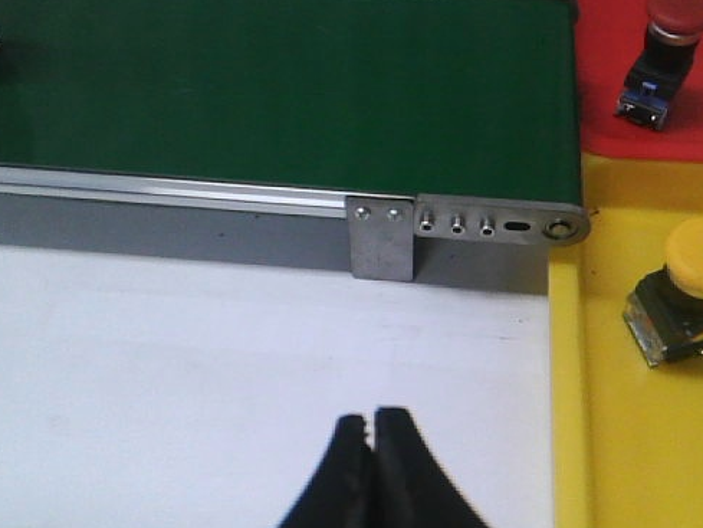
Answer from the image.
Query: Which one is less deep in the scene, pixel (x=465, y=485) or pixel (x=628, y=143)?
1. pixel (x=465, y=485) 2. pixel (x=628, y=143)
Result: 1. pixel (x=465, y=485)
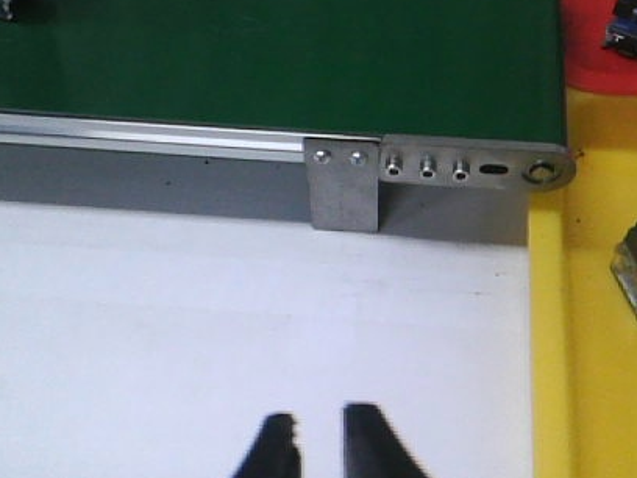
Query: Which one is less deep in the scene, pixel (x=233, y=400) or pixel (x=208, y=181)?
1. pixel (x=208, y=181) 2. pixel (x=233, y=400)
Result: 2. pixel (x=233, y=400)
